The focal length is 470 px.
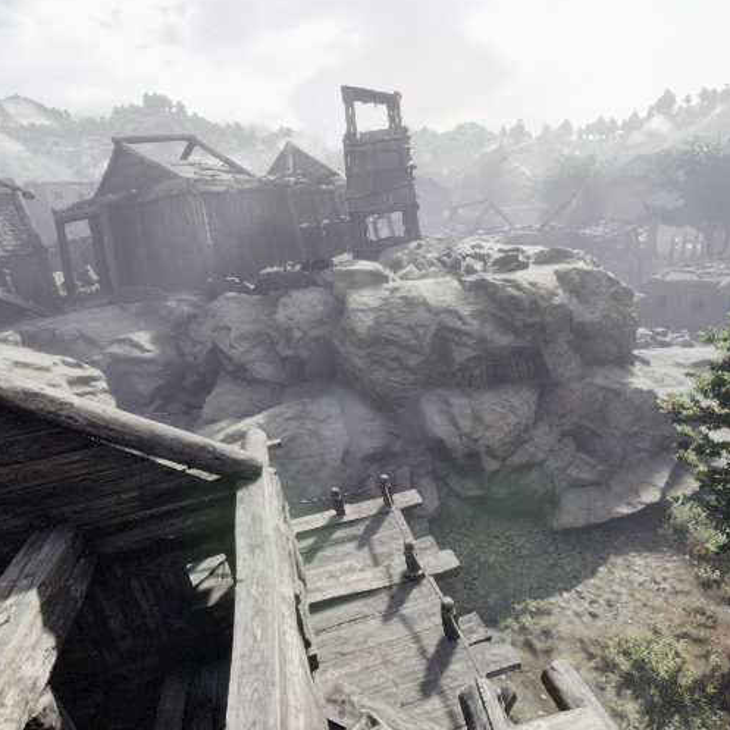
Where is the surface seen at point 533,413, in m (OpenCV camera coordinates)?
(5.43, 1.52, 14.80)

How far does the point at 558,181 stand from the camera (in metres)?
51.4

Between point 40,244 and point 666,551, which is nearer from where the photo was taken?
point 666,551

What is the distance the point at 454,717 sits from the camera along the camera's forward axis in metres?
6.45

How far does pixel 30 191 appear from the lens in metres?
24.5

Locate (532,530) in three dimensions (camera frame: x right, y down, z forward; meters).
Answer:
(4.82, 4.71, 13.42)

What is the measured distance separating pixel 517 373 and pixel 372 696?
11.2m

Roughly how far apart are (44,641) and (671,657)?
10.5 m

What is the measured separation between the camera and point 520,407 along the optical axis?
48.4 feet

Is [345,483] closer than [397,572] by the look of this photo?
No

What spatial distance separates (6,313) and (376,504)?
21.8 m

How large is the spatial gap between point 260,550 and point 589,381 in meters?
12.7

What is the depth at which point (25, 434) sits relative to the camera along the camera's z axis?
619 cm

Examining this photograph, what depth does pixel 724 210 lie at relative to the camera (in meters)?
39.1

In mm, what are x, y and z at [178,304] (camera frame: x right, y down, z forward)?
(-9054, -3021, 23516)

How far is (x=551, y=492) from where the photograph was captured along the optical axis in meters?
13.9

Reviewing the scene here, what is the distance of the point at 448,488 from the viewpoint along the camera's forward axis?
47.6ft

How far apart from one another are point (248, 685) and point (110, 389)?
20.0 m

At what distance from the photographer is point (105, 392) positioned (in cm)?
2043

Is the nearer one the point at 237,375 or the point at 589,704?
the point at 589,704

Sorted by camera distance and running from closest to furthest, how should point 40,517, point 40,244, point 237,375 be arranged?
point 40,517, point 237,375, point 40,244

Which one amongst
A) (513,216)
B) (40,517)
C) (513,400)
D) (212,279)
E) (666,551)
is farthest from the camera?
(513,216)

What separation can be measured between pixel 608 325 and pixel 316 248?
19.4 metres
